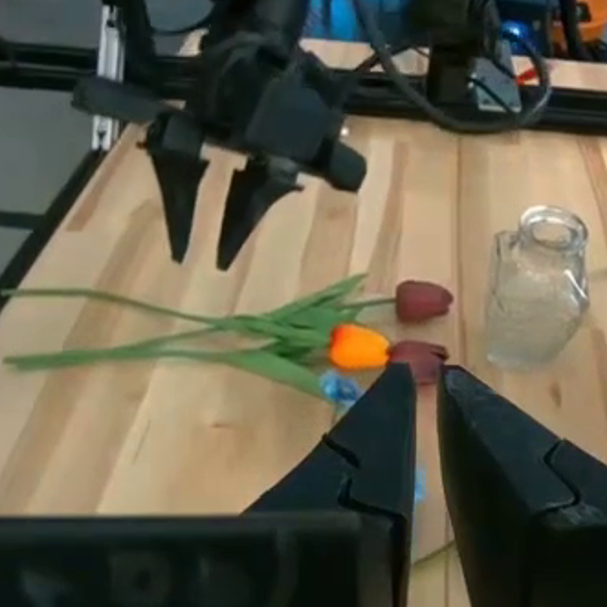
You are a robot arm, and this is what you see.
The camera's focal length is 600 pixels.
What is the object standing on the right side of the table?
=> It is a clear, empty-looking jar or vase with a round opening.
Where is the tulip stems at (132,353) left-right relative to the gripper fingers, and how far? Roughly is fine.
=> I'd say 202 mm to the left.
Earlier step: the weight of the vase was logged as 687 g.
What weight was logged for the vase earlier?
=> The logged weight of the vase was 687 g.
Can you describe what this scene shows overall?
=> A black robot gripper hangs over a light wooden tabletop, while another pair of dark gripper fingers reaches in from the bottom of the view. Flowers with green stems lie on the table near a clear container. Cables and black rails run along the far edge of the table.
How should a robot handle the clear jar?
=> Grip it gently but securely around its body, since it may be breakable and slippery.
